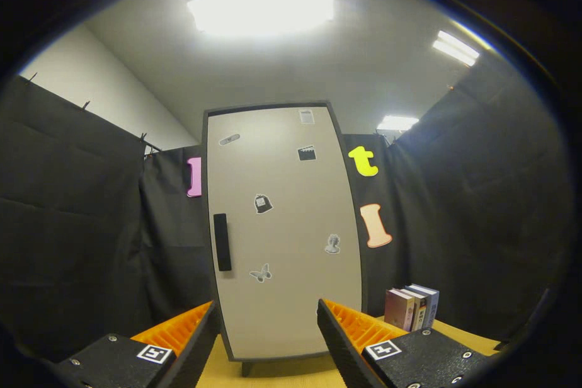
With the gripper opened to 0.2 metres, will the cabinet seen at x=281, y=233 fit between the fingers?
No

